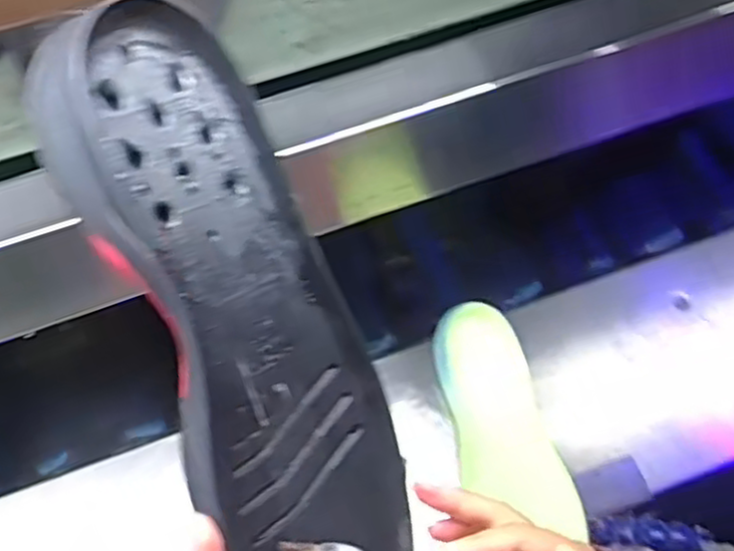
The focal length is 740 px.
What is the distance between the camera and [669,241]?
0.98 m

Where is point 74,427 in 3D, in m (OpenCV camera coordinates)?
(-0.330, 0.172, 0.814)

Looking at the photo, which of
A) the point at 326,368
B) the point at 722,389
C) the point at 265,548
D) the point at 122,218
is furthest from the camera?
the point at 722,389

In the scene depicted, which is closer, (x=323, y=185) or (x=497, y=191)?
(x=323, y=185)

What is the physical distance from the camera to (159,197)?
0.32 metres

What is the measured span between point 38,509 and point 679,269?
0.76m

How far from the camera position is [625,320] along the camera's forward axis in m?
0.85

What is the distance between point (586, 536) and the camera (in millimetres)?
722

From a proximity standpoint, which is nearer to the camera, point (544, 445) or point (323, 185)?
point (544, 445)

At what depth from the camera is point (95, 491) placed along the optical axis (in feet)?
2.43

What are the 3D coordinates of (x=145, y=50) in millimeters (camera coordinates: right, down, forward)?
(-95, -96, 327)

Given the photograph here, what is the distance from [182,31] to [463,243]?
2.124ft

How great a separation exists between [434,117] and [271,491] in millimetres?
700

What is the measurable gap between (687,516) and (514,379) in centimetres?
52.3

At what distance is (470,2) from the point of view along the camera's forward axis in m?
0.49

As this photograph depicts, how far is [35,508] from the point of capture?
2.410 feet

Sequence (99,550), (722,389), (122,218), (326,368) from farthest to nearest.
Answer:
1. (722,389)
2. (99,550)
3. (326,368)
4. (122,218)

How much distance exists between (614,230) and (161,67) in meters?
0.76

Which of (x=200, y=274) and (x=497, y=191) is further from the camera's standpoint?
(x=497, y=191)

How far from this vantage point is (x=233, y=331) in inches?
13.40

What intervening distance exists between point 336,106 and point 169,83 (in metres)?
0.13

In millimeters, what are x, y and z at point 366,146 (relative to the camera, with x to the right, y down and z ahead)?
(-2, -159, 947)

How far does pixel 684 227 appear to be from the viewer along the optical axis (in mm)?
988
